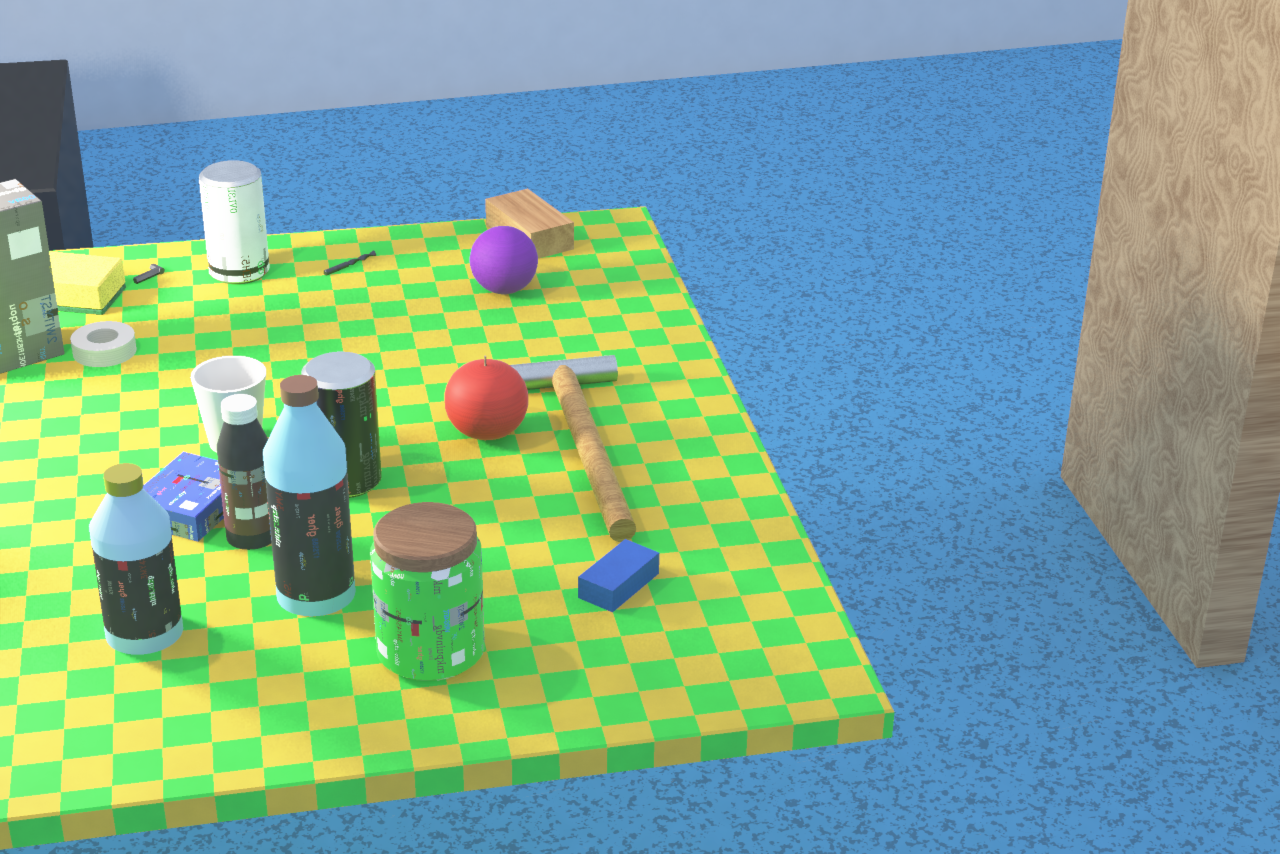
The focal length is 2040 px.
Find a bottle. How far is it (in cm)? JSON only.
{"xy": [135, 565], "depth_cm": 163.0}
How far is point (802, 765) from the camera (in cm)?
281.7
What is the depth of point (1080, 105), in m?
4.893
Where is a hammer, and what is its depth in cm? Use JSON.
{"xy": [586, 429], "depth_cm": 194.0}
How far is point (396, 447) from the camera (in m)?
1.956
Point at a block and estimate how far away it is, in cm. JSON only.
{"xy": [618, 575], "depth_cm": 174.0}
